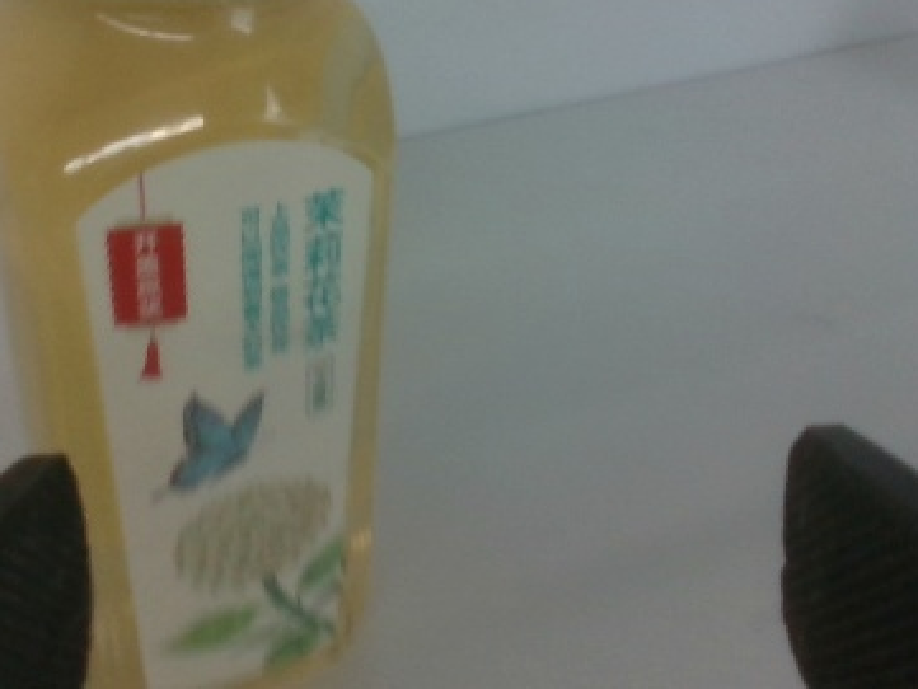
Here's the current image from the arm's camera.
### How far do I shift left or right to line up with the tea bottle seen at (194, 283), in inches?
left by 1.4 inches

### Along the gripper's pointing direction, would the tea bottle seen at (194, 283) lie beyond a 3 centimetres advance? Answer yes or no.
yes

